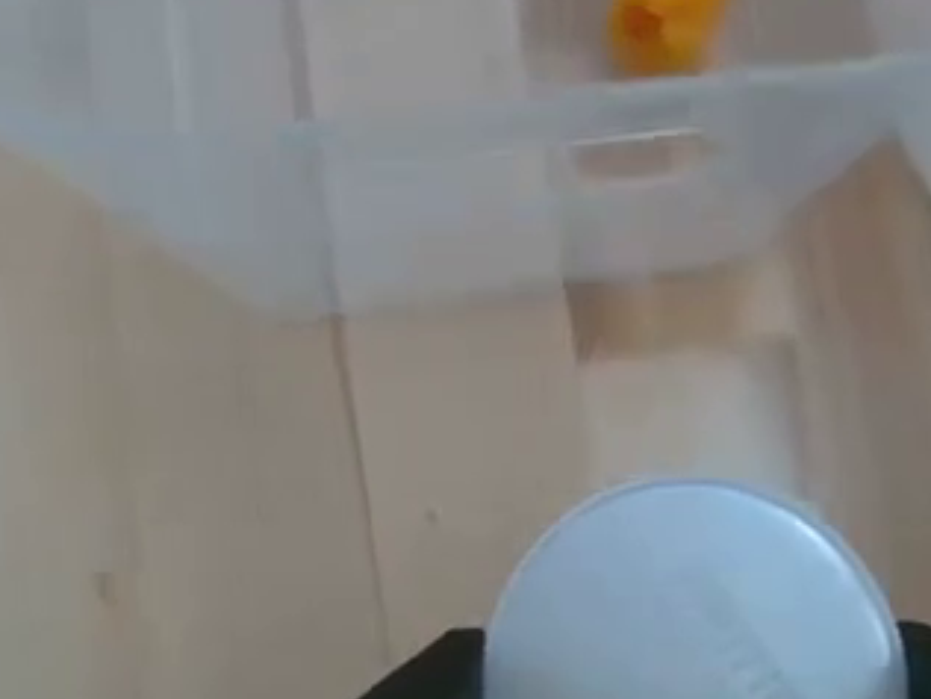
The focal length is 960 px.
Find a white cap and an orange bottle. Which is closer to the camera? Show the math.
White cap: at (693, 682), depth: about 9.7 cm
Orange bottle: at (640, 22), depth: about 18.6 cm
Comparison: 9.7 < 18.6
Closer: white cap
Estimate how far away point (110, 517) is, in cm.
17.6
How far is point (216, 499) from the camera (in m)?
0.177
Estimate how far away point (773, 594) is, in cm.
9.9
